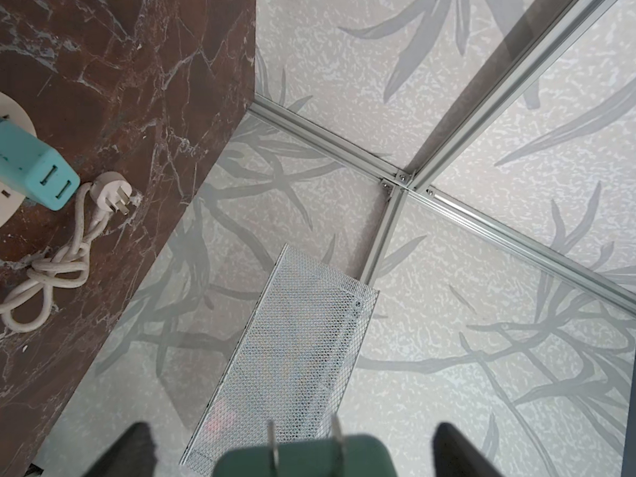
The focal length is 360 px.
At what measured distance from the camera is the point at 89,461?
1.836 ft

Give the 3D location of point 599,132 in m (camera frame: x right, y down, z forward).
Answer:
(0.400, -0.141, 0.540)

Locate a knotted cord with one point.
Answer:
(45, 273)

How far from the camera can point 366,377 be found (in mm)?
681

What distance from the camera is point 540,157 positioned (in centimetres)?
61.6

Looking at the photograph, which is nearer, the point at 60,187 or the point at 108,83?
the point at 60,187

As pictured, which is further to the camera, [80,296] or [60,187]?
[80,296]

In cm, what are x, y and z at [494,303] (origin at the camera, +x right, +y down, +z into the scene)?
(36.2, 12.5, 77.3)

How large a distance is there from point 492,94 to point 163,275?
1.993ft

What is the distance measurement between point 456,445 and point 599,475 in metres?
0.88

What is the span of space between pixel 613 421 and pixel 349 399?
0.53 m

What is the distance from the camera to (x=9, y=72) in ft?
0.74

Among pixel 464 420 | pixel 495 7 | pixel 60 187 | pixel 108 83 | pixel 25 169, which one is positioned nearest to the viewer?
pixel 25 169

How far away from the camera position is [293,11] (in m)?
0.58

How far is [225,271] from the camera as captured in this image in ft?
2.26

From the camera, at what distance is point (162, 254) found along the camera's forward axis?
670 mm

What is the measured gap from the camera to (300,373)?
57.8cm

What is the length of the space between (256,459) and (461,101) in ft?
2.05
